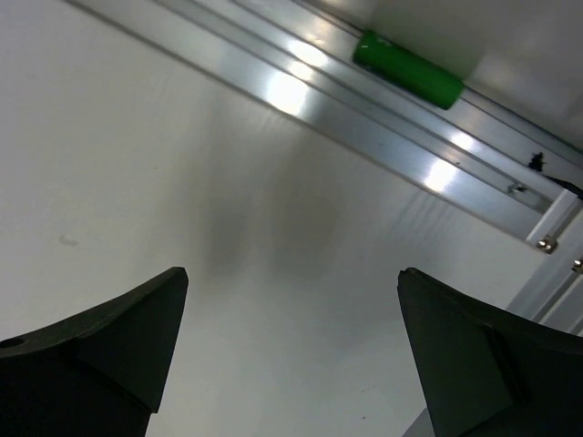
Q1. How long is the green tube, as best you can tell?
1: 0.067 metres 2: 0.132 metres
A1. 1

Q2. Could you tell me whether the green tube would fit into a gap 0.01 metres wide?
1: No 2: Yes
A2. 1

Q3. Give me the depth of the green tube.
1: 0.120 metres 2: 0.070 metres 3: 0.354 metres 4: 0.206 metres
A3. 4

